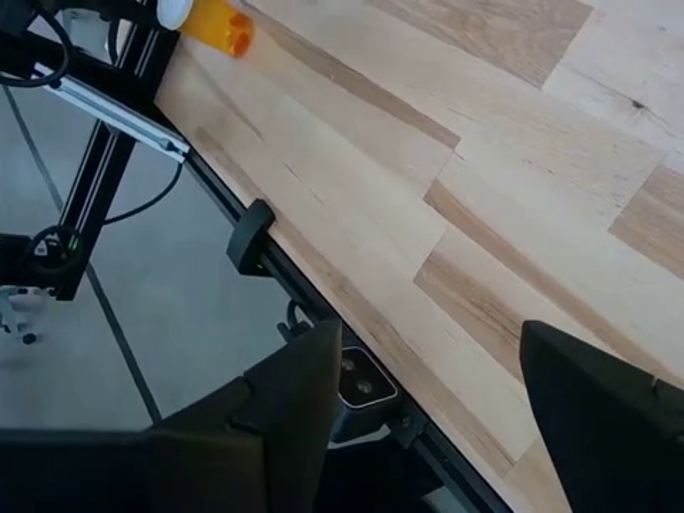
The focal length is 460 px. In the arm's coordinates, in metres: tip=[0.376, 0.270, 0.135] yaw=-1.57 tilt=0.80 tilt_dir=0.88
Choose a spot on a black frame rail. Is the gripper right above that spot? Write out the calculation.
Black frame rail: at (224, 197)
Going straight down, the gripper lands at: (595, 324)
Gap right in the picture ≈ -0.308 m
Gap up in the picture ≈ 0.108 m
Picture right, in the arm's axes = (cos(yaw), sin(yaw)) = (cos(-1.57), sin(-1.57)) = (0.001, -1.000)
Picture up, in the arm's axes = (-sin(yaw), cos(yaw)) = (1.000, 0.001)
Move = gap right × picture right + gap up × picture up = -0.308 × (0.001, -1.000) + 0.108 × (1.000, 0.001) = (0.108, 0.308) m
Target = tip + move = (0.376, 0.270) + (0.108, 0.308) = (0.484, 0.578) m
Distance to move = √(0.108² + 0.308²) = 0.326 m
Lined up (within 0.02 m)? 0.326 ≥ 0.02, so no
